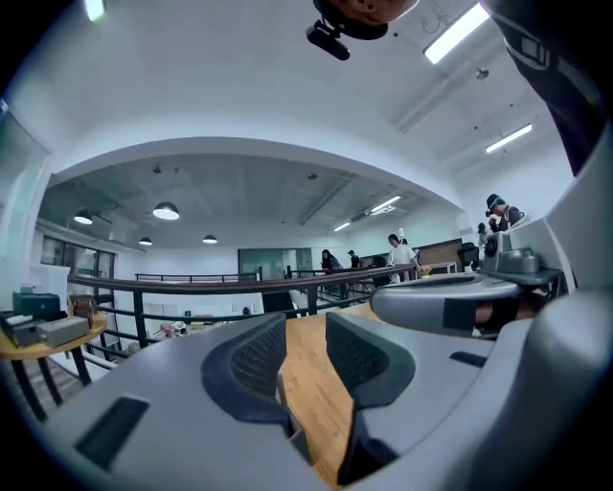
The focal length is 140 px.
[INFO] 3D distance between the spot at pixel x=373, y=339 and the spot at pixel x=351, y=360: 3 centimetres.
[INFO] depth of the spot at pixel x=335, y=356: 9 centimetres.
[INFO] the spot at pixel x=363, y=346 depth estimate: 7 centimetres.
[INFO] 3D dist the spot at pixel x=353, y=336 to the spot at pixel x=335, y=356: 4 centimetres.
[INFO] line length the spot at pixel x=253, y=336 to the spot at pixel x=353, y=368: 7 centimetres.
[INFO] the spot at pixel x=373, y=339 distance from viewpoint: 6 centimetres.
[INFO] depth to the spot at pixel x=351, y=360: 8 centimetres.
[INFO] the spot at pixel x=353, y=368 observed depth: 7 centimetres.
